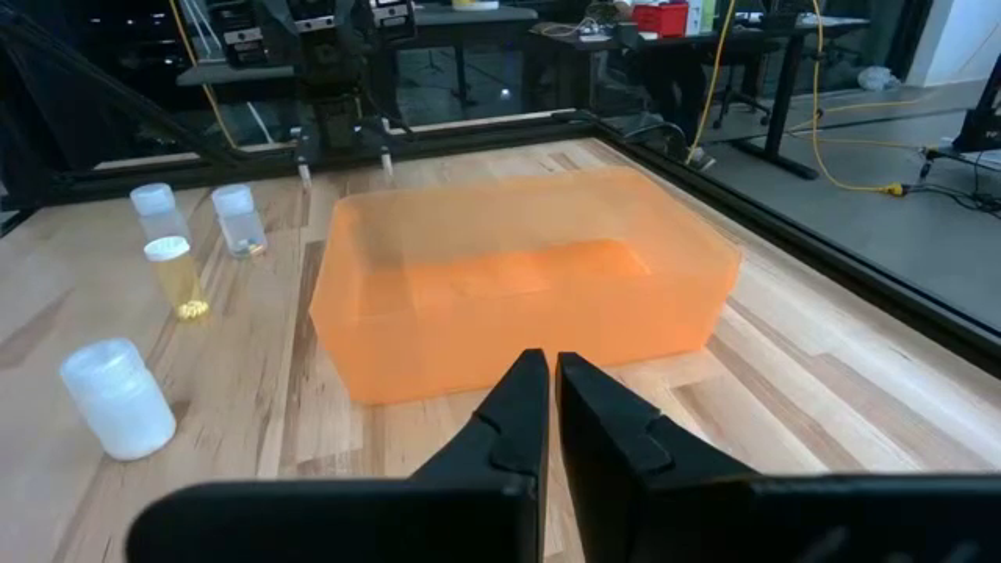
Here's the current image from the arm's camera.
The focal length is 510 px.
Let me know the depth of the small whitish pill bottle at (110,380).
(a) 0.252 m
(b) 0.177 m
(a) 0.252 m
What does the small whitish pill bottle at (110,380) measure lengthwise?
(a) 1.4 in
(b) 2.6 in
(b) 2.6 in
